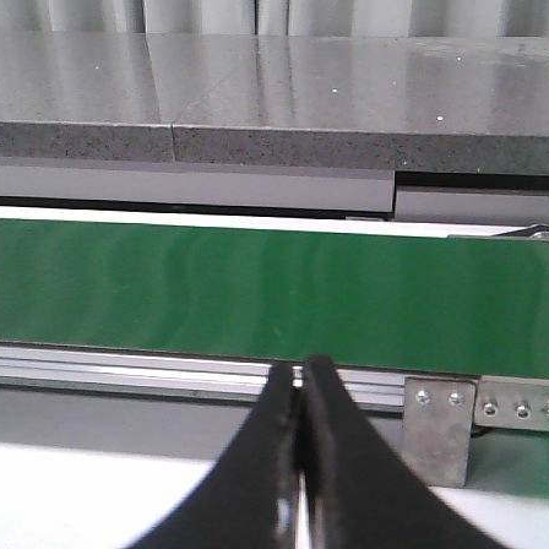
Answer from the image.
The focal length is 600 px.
What side-to-side motion aligns the claw with the metal bracket seen at (439,405)? I need it in mm. Return JSON. Count left as positive.
Answer: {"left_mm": -67}
From the fingertips, how far forward (along the gripper axis) is the metal bracket seen at (439,405)? I need it in mm. Return JSON.
Answer: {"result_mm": 154}
